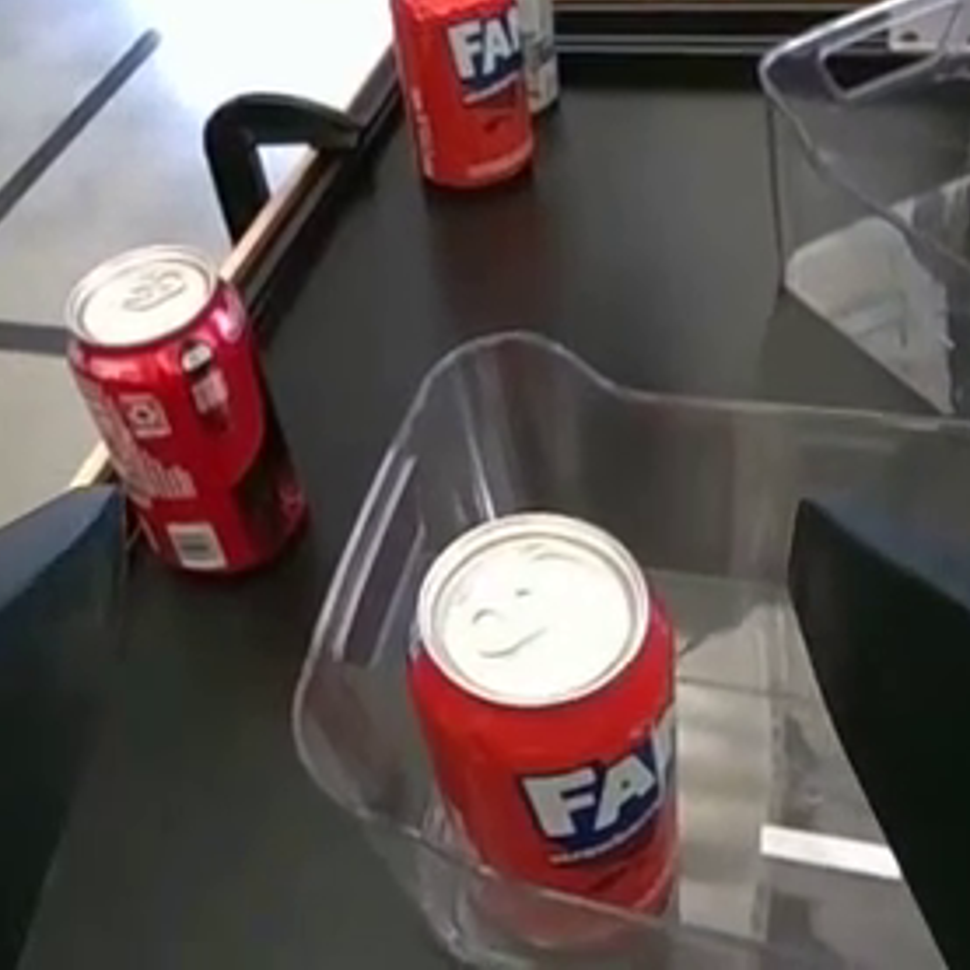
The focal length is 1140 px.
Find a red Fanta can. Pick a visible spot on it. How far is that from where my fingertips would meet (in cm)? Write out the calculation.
Where the fingertips would meet: pixel (466, 547), depth: about 11.0 cm
Red Fanta can: pixel (534, 712), depth: about 24.8 cm
Forward = object depth - fingertip depth = 24.8 - 11.0 = 13.8 cm
Right of the fingertips: about 2.8 cm
Down from the fingertips: about 6.0 cm
Distance = sqrt(forward^2 + right^2 + down^2) = sqrt(13.8^2 + 2.8^2 + 6.0^2) = 15.3 cm
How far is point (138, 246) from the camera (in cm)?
208.3
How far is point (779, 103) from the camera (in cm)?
45.4
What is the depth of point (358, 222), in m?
0.63
